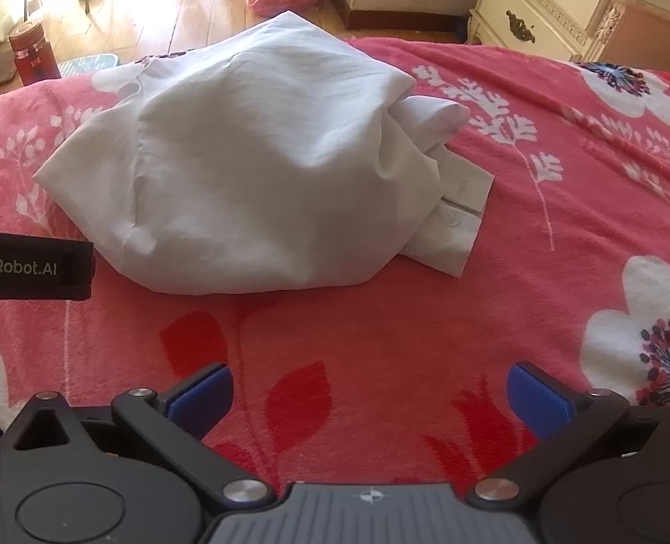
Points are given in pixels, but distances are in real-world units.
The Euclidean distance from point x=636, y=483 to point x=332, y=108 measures 26.0 cm.
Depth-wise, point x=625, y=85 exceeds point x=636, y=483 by 41.1 cm.
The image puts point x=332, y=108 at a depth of 26.3 cm.
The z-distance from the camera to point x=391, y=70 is 27.4 cm.
